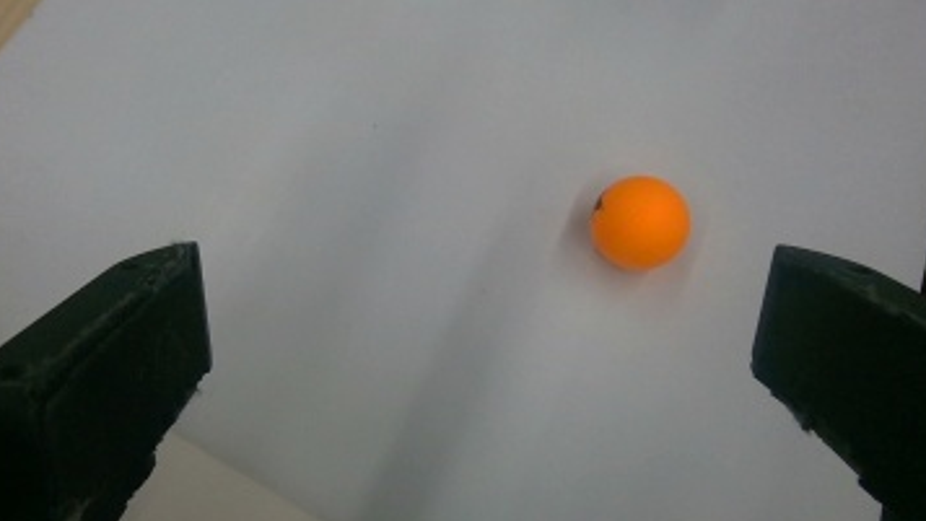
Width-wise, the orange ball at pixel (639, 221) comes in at 1.6 in.
